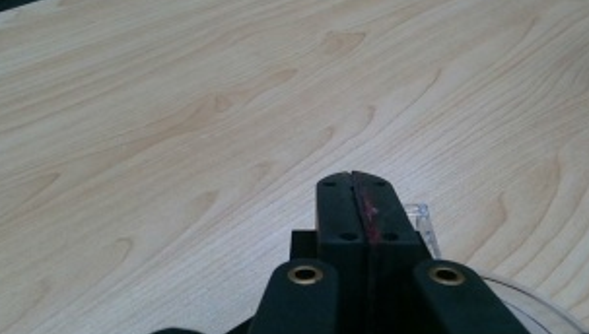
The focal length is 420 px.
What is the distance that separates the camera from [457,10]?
341 millimetres

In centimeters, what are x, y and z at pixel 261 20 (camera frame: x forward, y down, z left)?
(32.9, -11.2, 2.5)

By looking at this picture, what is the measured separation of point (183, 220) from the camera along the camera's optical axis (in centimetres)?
22.7

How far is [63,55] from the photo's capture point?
303 mm

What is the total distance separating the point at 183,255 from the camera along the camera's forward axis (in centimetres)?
21.5

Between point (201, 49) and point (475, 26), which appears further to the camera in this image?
point (475, 26)

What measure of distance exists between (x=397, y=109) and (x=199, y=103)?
0.129 m

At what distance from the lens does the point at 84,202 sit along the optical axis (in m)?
0.233

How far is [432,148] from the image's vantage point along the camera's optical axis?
10.11 inches

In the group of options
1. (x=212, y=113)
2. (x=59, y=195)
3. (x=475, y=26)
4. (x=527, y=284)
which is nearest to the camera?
(x=527, y=284)

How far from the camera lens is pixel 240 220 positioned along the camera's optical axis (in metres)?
0.227

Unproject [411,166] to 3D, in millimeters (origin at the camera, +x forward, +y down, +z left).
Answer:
(249, 0, -69)

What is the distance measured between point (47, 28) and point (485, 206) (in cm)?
32.7

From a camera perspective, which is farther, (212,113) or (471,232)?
(212,113)

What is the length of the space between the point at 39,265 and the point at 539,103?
315 mm

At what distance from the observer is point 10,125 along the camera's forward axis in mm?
265

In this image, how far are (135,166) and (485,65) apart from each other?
9.75 inches

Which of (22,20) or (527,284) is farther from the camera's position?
(22,20)

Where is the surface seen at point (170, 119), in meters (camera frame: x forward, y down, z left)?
(0.269, -0.030, 0.078)

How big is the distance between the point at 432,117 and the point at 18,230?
9.74 inches

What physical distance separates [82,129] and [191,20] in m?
0.120

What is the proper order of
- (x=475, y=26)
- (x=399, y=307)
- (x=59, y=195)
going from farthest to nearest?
1. (x=475, y=26)
2. (x=59, y=195)
3. (x=399, y=307)

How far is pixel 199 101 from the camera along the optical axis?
0.278m
